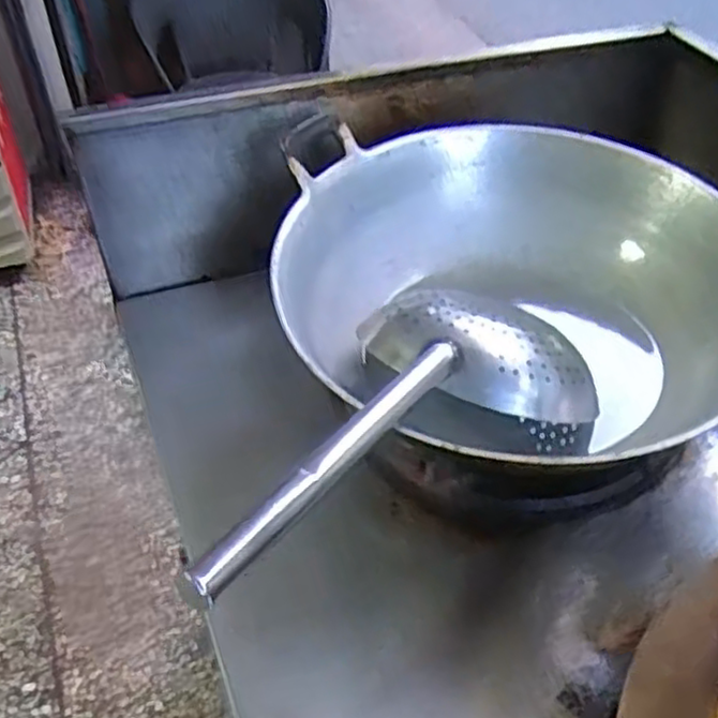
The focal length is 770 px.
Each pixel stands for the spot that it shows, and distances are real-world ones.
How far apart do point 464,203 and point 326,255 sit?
6.28 inches

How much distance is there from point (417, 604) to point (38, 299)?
1564mm

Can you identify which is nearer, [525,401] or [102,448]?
[525,401]

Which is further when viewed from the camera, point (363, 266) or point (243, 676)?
point (363, 266)

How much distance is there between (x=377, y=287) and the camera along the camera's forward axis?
72.5 centimetres

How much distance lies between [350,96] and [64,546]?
1.08 meters

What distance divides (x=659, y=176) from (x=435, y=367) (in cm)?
33.3

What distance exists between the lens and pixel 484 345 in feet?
1.83

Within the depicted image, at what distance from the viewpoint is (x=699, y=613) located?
442mm

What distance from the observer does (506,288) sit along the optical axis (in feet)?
2.54

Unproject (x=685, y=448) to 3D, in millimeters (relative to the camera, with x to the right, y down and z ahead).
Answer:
(272, 75, 630)

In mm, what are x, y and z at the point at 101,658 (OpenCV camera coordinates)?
(-444, 515, 1294)

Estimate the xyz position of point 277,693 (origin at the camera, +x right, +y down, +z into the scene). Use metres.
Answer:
(-0.054, 0.220, 0.491)

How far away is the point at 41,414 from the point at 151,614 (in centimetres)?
53.3

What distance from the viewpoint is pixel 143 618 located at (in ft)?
4.42

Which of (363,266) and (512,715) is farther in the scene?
(363,266)

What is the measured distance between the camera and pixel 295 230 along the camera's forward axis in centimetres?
66.1

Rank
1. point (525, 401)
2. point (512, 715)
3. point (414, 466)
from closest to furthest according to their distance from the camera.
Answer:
point (512, 715) < point (525, 401) < point (414, 466)

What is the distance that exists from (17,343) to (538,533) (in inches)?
58.75

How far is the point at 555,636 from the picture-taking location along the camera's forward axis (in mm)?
524

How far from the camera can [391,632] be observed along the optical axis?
1.743 feet

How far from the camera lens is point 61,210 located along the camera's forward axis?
2006 millimetres

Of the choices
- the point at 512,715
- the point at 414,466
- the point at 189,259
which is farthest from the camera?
the point at 189,259
